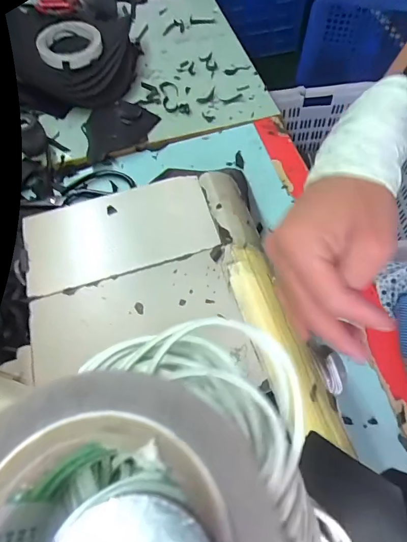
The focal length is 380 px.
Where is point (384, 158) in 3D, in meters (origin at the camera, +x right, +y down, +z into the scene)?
(0.107, -0.066, 0.223)

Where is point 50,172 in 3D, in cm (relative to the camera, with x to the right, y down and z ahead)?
(-23.2, -15.0, 57.1)

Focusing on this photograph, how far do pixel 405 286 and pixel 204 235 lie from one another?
24.0 cm

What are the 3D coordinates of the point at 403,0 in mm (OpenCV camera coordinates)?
(590, -797, 1108)

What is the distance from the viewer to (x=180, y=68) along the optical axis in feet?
2.201

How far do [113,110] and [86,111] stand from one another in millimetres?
43

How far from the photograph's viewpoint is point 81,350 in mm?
304

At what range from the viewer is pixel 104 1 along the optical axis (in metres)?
0.727

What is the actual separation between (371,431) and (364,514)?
17.6cm

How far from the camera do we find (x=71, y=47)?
2.049 ft

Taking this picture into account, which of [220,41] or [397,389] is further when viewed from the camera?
[220,41]

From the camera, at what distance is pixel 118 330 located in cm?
31.0

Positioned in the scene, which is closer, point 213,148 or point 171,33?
point 213,148

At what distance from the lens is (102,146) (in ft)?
1.937

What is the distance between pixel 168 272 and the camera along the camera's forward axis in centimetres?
32.8

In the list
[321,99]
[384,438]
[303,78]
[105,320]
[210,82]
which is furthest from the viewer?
[303,78]

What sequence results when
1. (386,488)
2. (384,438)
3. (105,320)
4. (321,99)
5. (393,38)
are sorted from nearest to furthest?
(386,488)
(105,320)
(384,438)
(321,99)
(393,38)

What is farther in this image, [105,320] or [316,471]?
[105,320]

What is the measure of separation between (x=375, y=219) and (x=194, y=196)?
7.70 inches

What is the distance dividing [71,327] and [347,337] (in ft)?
0.703

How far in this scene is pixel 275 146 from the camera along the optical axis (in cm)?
57.2

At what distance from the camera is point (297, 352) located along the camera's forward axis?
11.46 inches

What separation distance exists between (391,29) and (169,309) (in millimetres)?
1493
